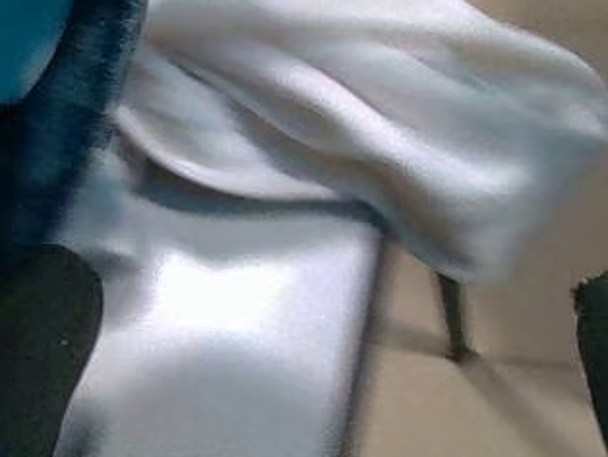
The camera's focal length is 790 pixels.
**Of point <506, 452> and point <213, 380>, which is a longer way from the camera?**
point <506, 452>

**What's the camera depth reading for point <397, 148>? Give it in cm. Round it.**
15

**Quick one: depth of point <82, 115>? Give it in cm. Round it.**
11

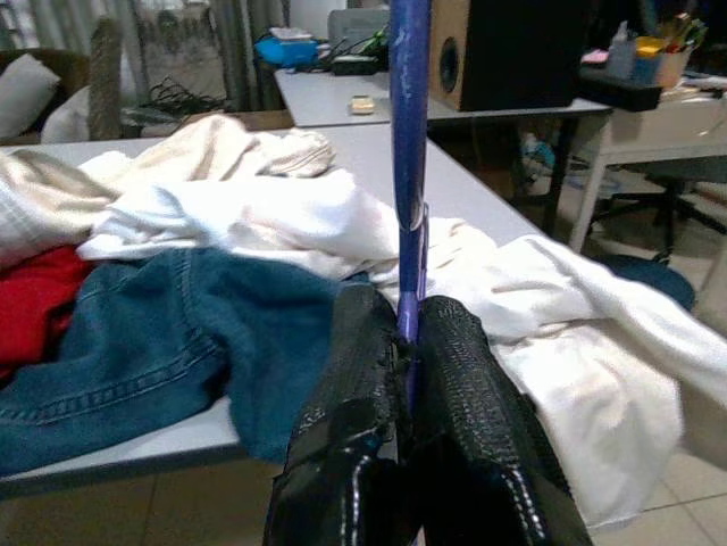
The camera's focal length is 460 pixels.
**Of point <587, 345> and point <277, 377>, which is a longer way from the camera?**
point <587, 345>

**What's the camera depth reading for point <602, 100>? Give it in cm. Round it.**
100

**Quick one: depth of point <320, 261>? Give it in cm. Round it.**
34

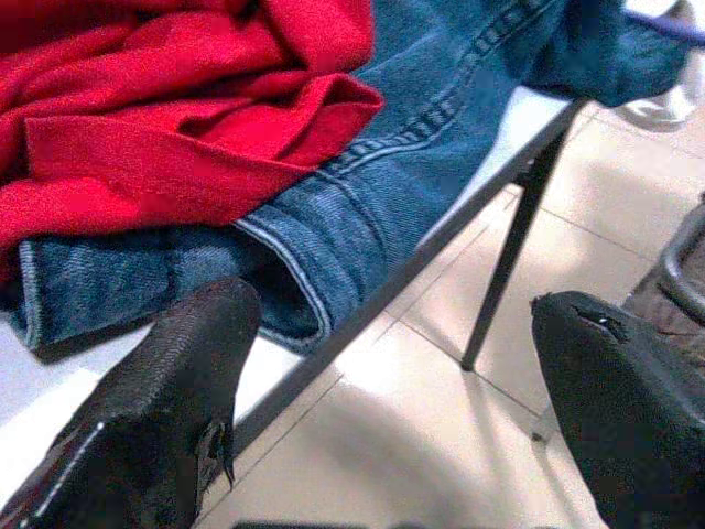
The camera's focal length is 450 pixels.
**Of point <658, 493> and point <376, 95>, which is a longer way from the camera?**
point <376, 95>

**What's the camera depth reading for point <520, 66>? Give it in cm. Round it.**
22

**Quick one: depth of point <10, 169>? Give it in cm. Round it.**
11

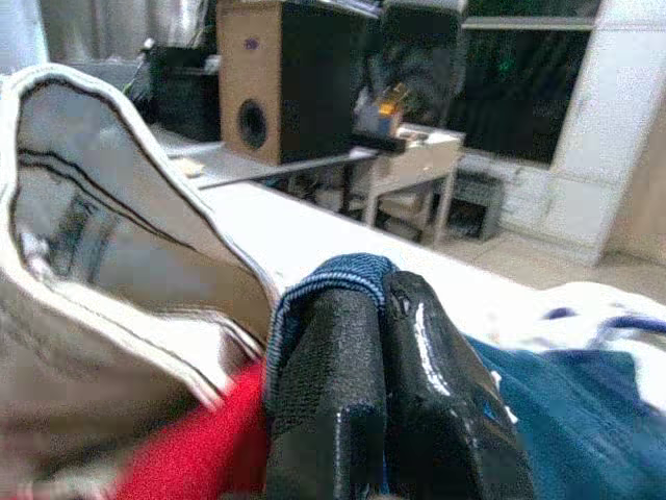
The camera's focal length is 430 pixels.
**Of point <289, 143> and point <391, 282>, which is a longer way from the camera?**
point <289, 143>

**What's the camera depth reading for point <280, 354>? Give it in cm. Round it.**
8

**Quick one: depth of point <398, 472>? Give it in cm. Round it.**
6

